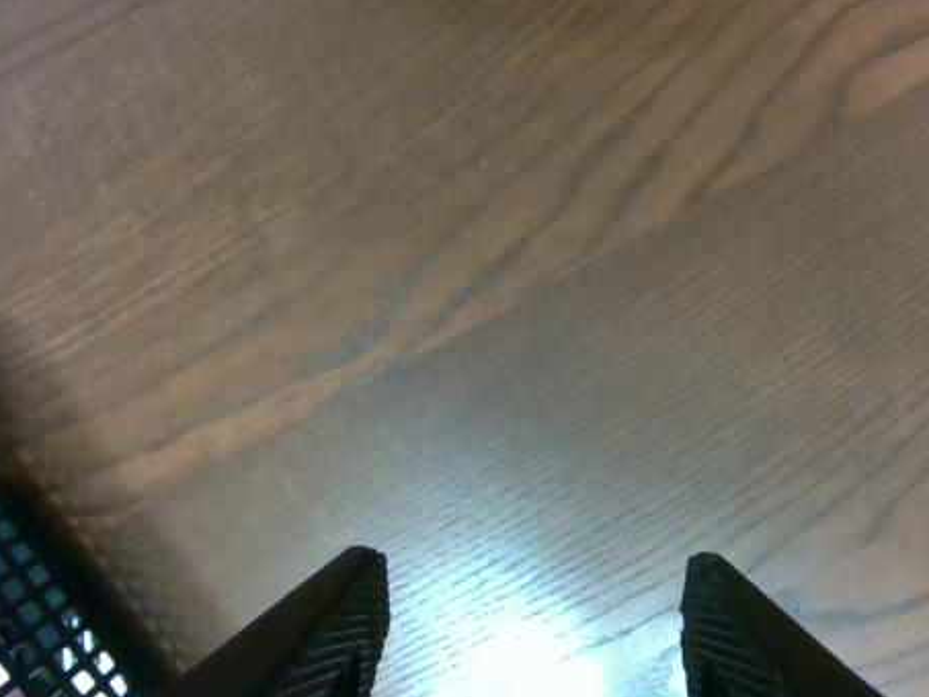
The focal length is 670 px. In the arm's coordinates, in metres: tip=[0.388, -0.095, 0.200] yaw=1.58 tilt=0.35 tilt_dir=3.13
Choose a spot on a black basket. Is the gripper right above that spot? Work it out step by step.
Black basket: at (7, 616)
Where the gripper would land: (529, 400)
Offset right in the image ~ -0.211 m
Offset up in the image ~ -0.082 m
Image right, in the arm's axes = (cos(yaw), sin(yaw)) = (cos(1.58), sin(1.58)) = (-0.009, 1.000)
Image up, in the arm's axes = (-sin(yaw), cos(yaw)) = (-1.000, -0.009)
Move = offset right * image right + offset up * image up = -0.211 * (-0.009, 1.000) + (-0.082) * (-1.000, -0.009) = (0.084, -0.210) m
New position = tip + move = (0.388, -0.095) + (0.084, -0.210) = (0.472, -0.305) m
Length of the move = sqrt(0.084**2 + (-0.210)**2) = 0.226 m
Lined up (within 0.02 m)? 0.226 >= 0.02, so no
